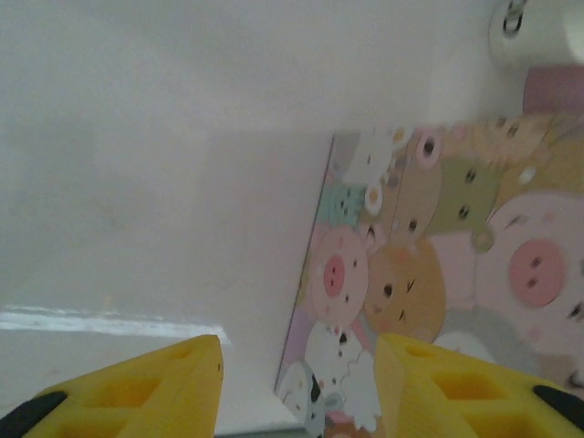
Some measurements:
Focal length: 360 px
The estimated depth of the point at 212,85 from the camera is 21 cm.
Looking through the camera, the point at 137,192 is about 20 cm away.
Comparing the point at 265,110 and the point at 486,150, the smaller distance from the camera belongs to the point at 486,150.
The camera sees the point at 230,88 at a depth of 22 cm.
The camera is separated from the point at 367,208 by 23 cm.
In this image, the depth of the point at 539,179 is roughly 14 cm.
The straight-line distance between the point at 212,85 and the point at 539,179 is 17 cm.
